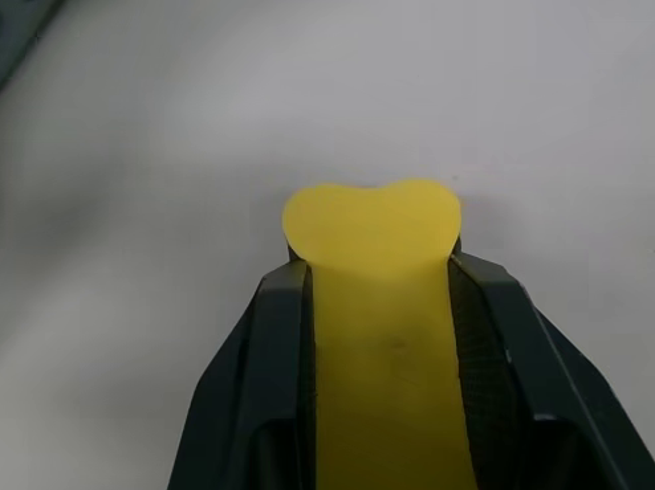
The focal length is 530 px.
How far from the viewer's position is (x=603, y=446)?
60mm

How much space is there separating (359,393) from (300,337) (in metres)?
0.025

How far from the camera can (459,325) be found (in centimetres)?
8.8

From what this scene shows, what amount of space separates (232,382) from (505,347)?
0.035 metres

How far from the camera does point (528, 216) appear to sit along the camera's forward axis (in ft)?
0.401

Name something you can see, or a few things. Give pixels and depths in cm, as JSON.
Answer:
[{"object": "eraser", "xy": [377, 309], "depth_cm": 9.4}]

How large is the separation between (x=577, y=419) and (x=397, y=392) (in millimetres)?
33

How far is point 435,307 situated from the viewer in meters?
0.093

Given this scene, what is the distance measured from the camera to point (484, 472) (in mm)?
73

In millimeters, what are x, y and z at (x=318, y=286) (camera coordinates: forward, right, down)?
(94, -2, 7)

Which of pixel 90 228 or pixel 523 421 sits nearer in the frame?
pixel 523 421

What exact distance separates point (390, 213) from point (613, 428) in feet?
0.173

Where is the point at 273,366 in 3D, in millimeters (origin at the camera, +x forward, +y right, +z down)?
(67, -7, 15)

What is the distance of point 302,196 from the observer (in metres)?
0.104

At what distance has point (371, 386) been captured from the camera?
0.089 meters

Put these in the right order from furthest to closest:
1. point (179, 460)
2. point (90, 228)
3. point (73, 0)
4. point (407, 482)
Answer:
point (73, 0)
point (90, 228)
point (407, 482)
point (179, 460)

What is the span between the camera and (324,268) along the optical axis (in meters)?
0.095

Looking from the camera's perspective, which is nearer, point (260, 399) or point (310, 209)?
point (260, 399)
